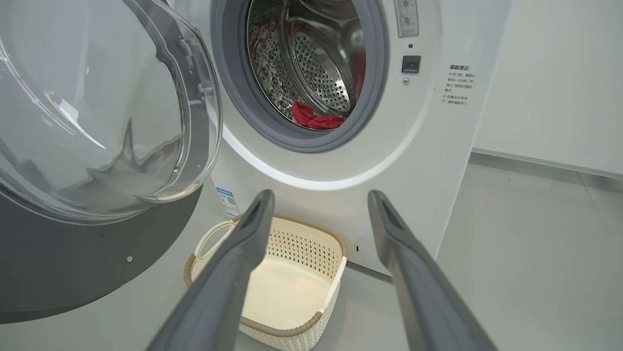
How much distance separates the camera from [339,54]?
0.679 m

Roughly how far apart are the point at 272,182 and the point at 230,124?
15.2cm

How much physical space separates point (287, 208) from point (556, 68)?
81.1 centimetres

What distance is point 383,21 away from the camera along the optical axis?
0.284 metres

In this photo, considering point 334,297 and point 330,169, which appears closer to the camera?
point 334,297

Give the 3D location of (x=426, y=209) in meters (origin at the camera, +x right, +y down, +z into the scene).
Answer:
(0.183, 0.055, 0.377)

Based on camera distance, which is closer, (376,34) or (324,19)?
(376,34)

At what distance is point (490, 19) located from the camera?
0.225 m

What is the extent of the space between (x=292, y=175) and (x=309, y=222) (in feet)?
0.349

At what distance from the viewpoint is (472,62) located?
0.250m

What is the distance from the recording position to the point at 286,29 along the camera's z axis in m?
0.674

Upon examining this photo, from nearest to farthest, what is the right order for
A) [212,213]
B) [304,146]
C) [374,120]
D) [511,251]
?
[374,120], [304,146], [511,251], [212,213]

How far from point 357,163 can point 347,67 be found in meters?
0.402

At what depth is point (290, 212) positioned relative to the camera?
545 millimetres

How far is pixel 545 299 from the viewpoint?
0.465 m

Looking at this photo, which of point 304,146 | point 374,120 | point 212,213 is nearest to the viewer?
point 374,120

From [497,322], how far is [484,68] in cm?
47.0

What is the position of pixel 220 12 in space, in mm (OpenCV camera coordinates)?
(-145, -260, 376)

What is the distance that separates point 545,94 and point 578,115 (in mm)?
112

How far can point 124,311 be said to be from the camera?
19.99 inches

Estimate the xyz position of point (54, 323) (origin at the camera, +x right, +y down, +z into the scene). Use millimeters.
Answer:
(-566, 328, 488)

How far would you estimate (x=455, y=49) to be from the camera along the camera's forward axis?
252 mm

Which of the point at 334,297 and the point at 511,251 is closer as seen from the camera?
the point at 334,297
